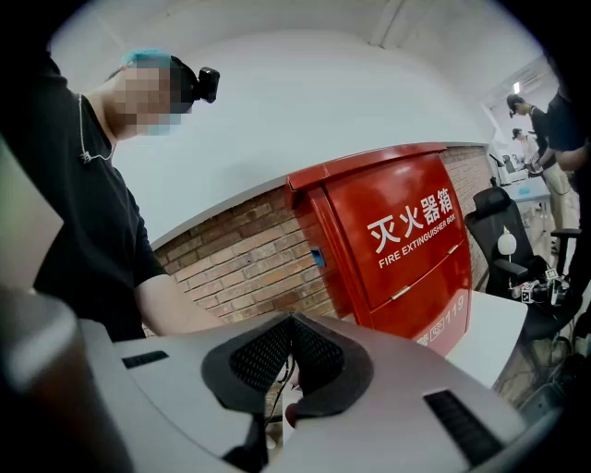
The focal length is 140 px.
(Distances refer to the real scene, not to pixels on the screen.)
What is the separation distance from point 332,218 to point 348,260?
5.9 cm

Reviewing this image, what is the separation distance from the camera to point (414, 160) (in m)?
0.182

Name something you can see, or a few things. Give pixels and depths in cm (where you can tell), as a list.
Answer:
- white platform (489, 332)
- fire extinguisher box (406, 241): 18.1 cm
- brick wall (241, 259): 58.8 cm
- black shirt (83, 213)

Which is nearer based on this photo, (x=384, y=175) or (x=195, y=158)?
(x=384, y=175)

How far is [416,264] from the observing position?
0.183 metres

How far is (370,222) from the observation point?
0.178 meters

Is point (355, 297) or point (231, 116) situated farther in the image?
point (231, 116)

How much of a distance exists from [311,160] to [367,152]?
355mm

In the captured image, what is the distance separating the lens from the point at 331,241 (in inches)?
6.98

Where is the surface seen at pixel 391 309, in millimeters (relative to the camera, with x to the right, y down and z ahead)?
(152, 106, 180)

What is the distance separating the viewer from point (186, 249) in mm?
561

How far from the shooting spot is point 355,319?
18.1 centimetres

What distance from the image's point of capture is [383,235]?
179 mm

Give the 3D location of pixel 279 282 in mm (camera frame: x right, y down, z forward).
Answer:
(-65, 181, 602)

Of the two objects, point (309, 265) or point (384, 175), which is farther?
point (309, 265)

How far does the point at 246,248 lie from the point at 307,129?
0.559 meters

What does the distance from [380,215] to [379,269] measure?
76mm

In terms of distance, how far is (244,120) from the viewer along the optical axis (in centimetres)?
44.8
